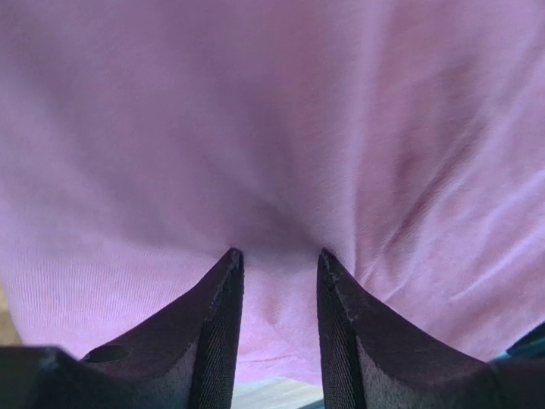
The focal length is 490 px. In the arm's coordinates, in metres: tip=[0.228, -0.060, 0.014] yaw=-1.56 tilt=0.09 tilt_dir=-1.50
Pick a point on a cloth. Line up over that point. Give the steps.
Cloth: pixel (445, 99)
Where the gripper would land: (277, 240)
Gap right in the image ~ 0.043 m
Gap up in the image ~ 0.049 m
Image right, in the arm's axes = (cos(yaw), sin(yaw)) = (cos(-1.56), sin(-1.56)) = (0.011, -1.000)
Image up, in the arm's axes = (-sin(yaw), cos(yaw)) = (1.000, 0.011)
Move = gap right * image right + gap up * image up = 0.043 * (0.011, -1.000) + 0.049 * (1.000, 0.011) = (0.049, -0.042) m
Goal = tip + move = (0.228, -0.060) + (0.049, -0.042) = (0.277, -0.102) m
Length of the move = sqrt(0.049**2 + (-0.042)**2) = 0.065 m
Lined up to begin with (within 0.02 m)? 0.065 >= 0.02, so no
